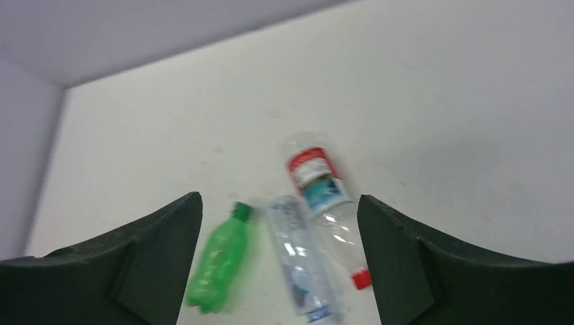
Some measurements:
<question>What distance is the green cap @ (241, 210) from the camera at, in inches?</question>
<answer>About 17.4in.</answer>
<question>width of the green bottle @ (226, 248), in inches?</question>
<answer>About 2.2in.</answer>
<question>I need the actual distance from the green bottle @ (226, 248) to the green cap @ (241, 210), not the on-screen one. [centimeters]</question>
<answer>About 6.0cm.</answer>
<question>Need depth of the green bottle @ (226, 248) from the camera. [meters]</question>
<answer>About 0.416m.</answer>
